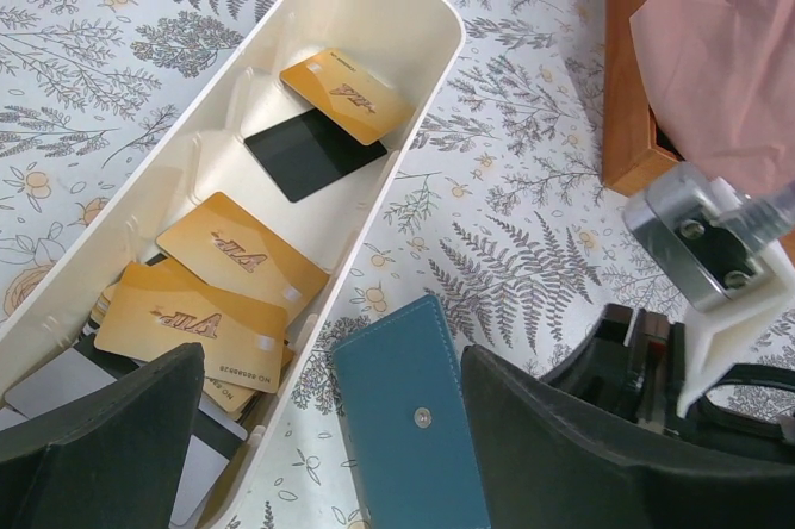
**Question:** Would getting the blue card holder at (396,358) to the orange-yellow card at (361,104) involve moving it closer to the camera or farther from the camera?
**Answer:** farther

**Question:** Would the white tray at (399,36) need to move right or left in this photo to end up aligned with the gripper?
**Answer:** left

**Question:** Which 3D move takes the white tray at (399,36) to the blue card holder at (396,358), stated as camera left/right, up/down and forward/back distances?
**Answer:** left: 0.5 inches, down: 7.9 inches, back: 4.1 inches

**Question:** Compared with the orange-yellow card, is the blue card holder at (396,358) down or up in the picture?
**Answer:** down

**Question:** So in this frame, is the orange-yellow card off to the right or the left of the gripper?
**Answer:** right

